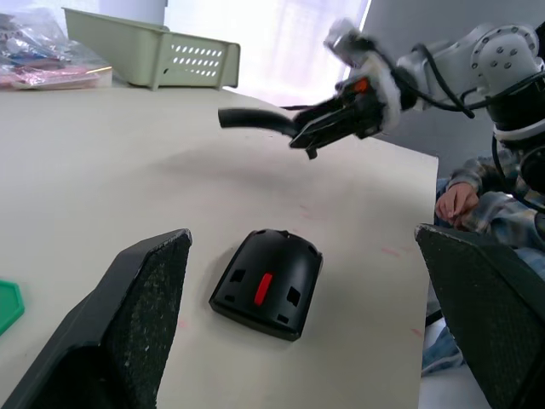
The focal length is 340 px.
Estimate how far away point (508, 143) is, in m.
0.362
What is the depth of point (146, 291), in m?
0.070
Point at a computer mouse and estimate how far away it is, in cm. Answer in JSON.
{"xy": [264, 291], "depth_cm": 19.9}
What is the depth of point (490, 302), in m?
0.069
